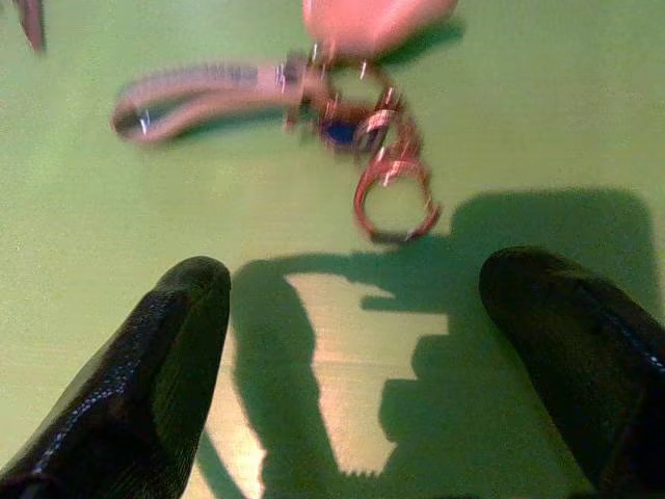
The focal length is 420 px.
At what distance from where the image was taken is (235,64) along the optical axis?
12.9cm

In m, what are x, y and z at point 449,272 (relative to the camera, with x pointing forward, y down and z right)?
(0.109, 0.007, 0.031)

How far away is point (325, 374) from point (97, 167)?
0.319ft

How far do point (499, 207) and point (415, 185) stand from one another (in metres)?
0.023

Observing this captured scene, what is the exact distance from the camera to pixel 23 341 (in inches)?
4.84

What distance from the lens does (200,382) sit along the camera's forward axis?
0.259ft

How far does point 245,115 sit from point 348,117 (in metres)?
0.033

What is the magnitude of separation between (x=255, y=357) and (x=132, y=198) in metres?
0.063

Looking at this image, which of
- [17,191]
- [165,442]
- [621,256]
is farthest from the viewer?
[17,191]

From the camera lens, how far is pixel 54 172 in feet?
0.448

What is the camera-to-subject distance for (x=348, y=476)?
0.100 metres

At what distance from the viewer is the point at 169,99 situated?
11.6 centimetres

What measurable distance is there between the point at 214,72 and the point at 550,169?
94mm

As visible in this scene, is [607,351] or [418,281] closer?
[607,351]

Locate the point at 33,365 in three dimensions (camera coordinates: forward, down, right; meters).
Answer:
(0.121, 0.034, -0.085)

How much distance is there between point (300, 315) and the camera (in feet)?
0.369

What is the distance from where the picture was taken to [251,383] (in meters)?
0.109

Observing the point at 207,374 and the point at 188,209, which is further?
the point at 188,209

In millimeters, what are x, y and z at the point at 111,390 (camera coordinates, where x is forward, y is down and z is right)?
(58, 20, -30)

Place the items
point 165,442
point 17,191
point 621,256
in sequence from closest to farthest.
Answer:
point 165,442, point 621,256, point 17,191

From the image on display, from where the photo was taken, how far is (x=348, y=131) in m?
0.115
